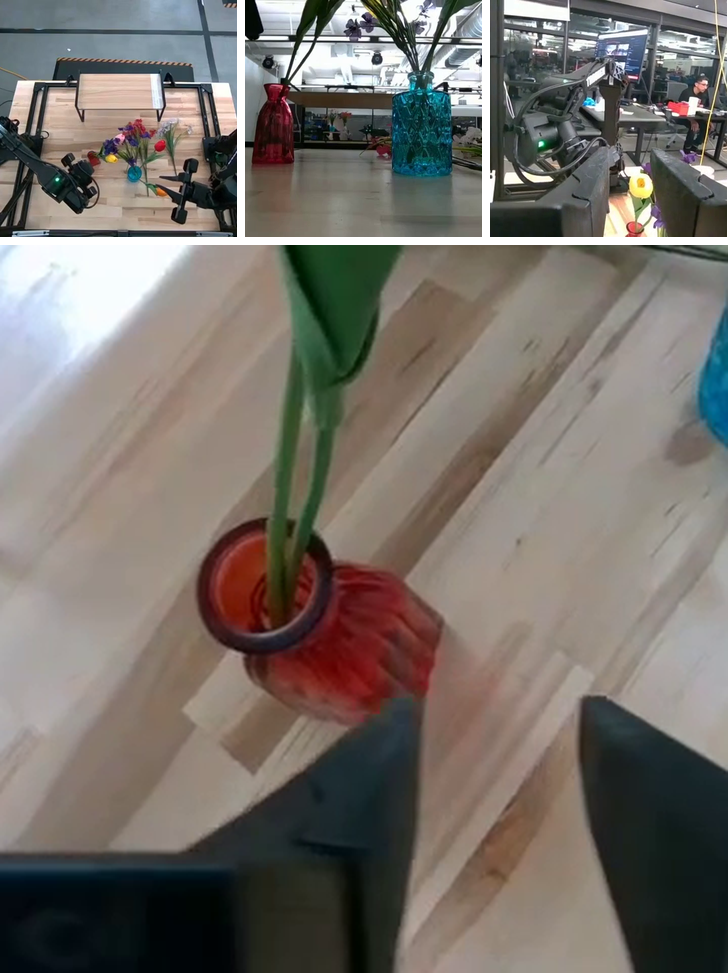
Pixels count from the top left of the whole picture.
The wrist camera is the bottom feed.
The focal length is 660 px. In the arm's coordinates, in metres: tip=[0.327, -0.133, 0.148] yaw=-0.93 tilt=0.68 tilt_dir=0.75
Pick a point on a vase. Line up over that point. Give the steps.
Vase: pixel (312, 629)
Spot straight below the gripper: (515, 788)
Offset right in the picture ≈ -0.051 m
Offset up in the picture ≈ 0.034 m
Picture right, in the arm's axes = (cos(yaw), sin(yaw)) = (cos(-0.93), sin(-0.93)) = (0.598, -0.802)
Picture up, in the arm's axes = (-sin(yaw), cos(yaw)) = (0.802, 0.598)
Move = offset right × picture right + offset up × picture up = -0.051 × (0.598, -0.802) + 0.034 × (0.802, 0.598) = (-0.003, 0.061) m
New position = tip + move = (0.327, -0.133) + (-0.003, 0.061) = (0.324, -0.072) m
Distance to move = √((-0.003)² + 0.061²) = 0.061 m
Lined up already (within 0.02 m)? 0.061 ≥ 0.02, so no
